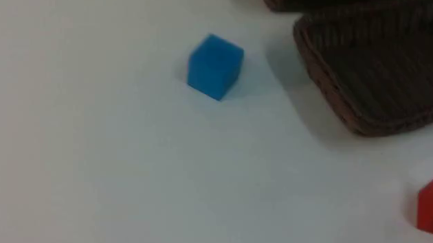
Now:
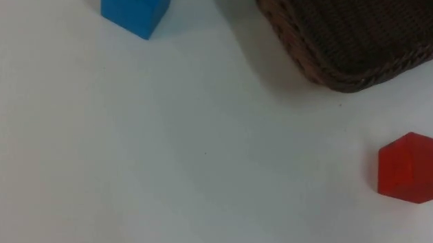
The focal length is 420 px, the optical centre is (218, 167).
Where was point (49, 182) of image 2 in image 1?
[140, 198]
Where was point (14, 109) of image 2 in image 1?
[120, 146]
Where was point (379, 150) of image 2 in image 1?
[418, 192]
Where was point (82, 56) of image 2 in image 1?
[171, 111]
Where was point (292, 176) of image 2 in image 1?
[336, 208]
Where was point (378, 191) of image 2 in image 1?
[417, 227]
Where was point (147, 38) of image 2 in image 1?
[219, 100]
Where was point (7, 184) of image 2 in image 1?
[110, 197]
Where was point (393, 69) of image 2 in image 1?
[424, 120]
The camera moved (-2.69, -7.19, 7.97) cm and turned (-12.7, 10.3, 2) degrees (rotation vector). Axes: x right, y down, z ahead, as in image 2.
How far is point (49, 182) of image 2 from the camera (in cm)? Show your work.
Match in image 1: (140, 198)
Lens distortion: small
Without the rotation = (140, 198) rotated by (12.7, -10.3, -2) degrees = (57, 108)
Shift in y = 108 - 182 = -74 px
Pixels from centre = 108 - 167 = -59 px
Depth = (focal length · move down - pixels from centre · move ahead) / shift = (420 · (-7.19) - (-59) · 7.97) / (-74) = (-3019.8 - (-470.23)) / (-74) = -2549.57 / (-74) = 34.5 cm
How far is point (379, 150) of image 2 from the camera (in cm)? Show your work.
Match in image 1: (418, 192)
Lens distortion: small
Without the rotation = (418, 192) rotated by (12.7, -10.3, -2) degrees = (333, 94)
Shift in y = 94 - 150 = -56 px
Pixels from centre = 94 - 167 = -73 px
Depth = (focal length · move down - pixels from centre · move ahead) / shift = (420 · (-7.19) - (-73) · 7.97) / (-56) = (-3019.8 - (-581.81)) / (-56) = -2437.99 / (-56) = 43.5 cm
